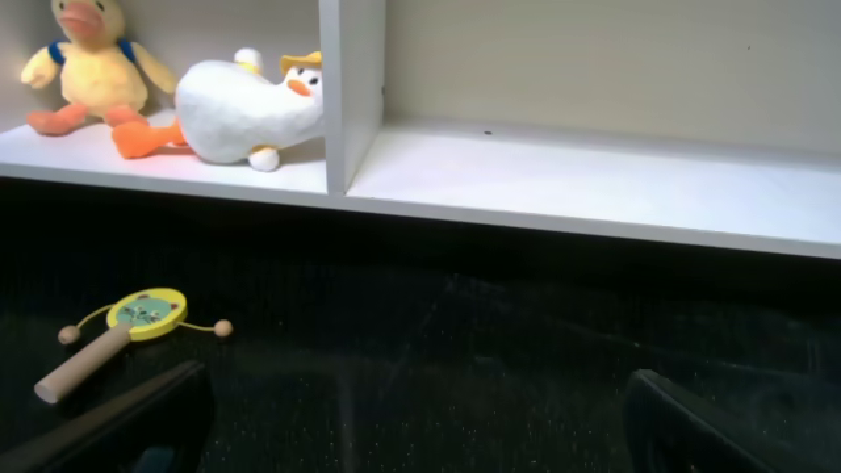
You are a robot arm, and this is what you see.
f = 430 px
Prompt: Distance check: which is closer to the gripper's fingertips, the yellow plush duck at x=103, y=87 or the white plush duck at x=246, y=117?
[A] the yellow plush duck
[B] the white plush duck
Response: [B] the white plush duck

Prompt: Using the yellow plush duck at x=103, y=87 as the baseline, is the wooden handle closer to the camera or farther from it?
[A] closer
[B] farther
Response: [A] closer

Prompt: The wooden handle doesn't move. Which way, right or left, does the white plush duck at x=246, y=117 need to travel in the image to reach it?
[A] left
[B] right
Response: [A] left

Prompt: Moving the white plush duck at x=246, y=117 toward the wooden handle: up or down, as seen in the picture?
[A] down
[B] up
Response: [A] down

